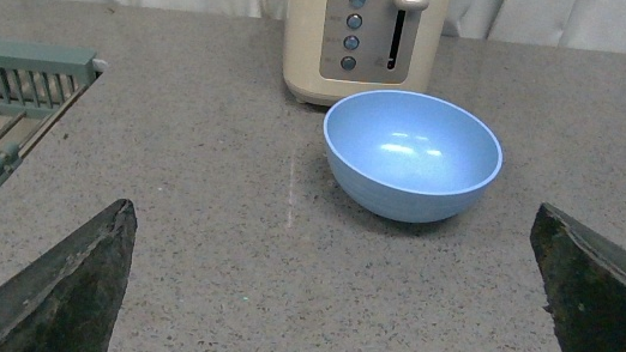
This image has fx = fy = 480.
Q: If this photo were flipped left to right, which half would the blue bowl at (411, 157) appear in, left or right?
A: left
Q: Which side of the blue bowl at (411, 157) do I nudge, left or right, so it ends up farther from the middle of the image?
A: left
